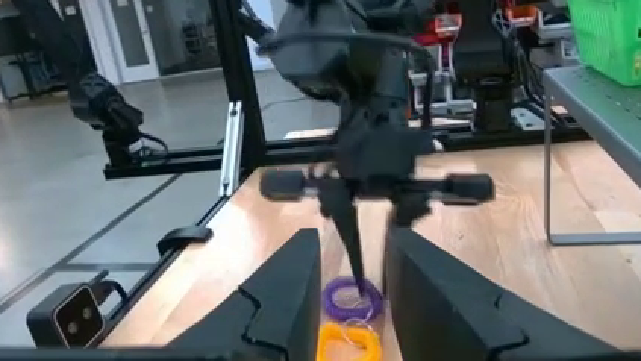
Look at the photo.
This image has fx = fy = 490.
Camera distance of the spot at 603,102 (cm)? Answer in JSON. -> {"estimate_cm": 28.8}
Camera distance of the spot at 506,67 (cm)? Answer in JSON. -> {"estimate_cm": 64.6}
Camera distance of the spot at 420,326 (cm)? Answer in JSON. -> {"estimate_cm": 8.4}
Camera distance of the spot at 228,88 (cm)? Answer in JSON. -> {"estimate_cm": 72.6}
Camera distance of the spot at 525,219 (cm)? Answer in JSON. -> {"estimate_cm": 49.2}
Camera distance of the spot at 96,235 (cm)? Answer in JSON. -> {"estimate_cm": 249.2}
